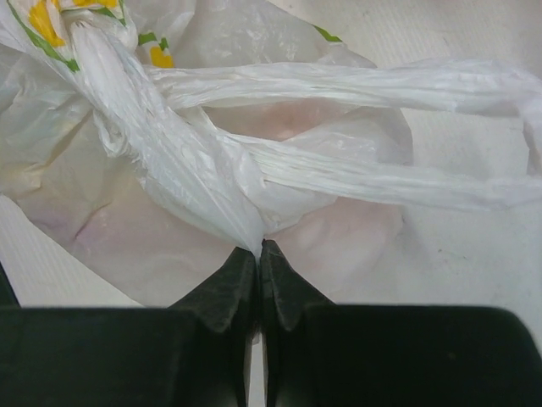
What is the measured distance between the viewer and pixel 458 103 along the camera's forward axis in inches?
5.16

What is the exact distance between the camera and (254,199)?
13.3 centimetres

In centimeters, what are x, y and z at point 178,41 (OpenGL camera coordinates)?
(-4.4, 7.7, -17.4)

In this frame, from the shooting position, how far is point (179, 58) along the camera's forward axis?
0.583ft

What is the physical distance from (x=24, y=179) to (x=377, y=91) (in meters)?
0.17

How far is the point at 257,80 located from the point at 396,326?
0.12 meters

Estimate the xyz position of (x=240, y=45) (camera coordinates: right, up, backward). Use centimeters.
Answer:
(-1.5, 7.9, -18.2)

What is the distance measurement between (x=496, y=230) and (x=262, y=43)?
0.670ft

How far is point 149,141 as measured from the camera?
121 mm

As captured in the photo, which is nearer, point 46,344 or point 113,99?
point 46,344

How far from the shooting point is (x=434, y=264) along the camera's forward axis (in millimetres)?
258

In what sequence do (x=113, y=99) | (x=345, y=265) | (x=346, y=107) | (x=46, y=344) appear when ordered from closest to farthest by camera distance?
1. (x=46, y=344)
2. (x=113, y=99)
3. (x=346, y=107)
4. (x=345, y=265)

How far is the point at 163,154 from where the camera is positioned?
122 millimetres

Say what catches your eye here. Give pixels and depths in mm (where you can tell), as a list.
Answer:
- twisted strand [197, 182]
- free loop handle [459, 85]: 129 mm

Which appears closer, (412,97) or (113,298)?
(412,97)

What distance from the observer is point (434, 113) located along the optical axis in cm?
26.0

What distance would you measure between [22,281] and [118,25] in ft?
0.72

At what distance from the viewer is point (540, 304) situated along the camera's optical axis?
0.844 feet
